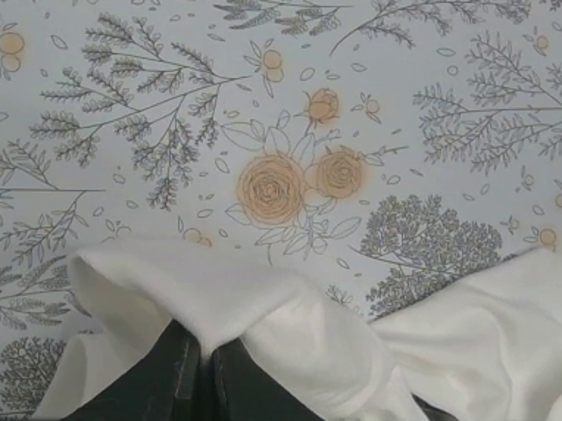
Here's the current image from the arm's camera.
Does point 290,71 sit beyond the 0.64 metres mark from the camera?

No

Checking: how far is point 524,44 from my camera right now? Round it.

0.37 metres

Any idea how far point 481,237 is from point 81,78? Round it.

0.25 metres

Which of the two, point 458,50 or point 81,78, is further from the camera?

Point 458,50

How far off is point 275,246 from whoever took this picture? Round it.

0.33 metres

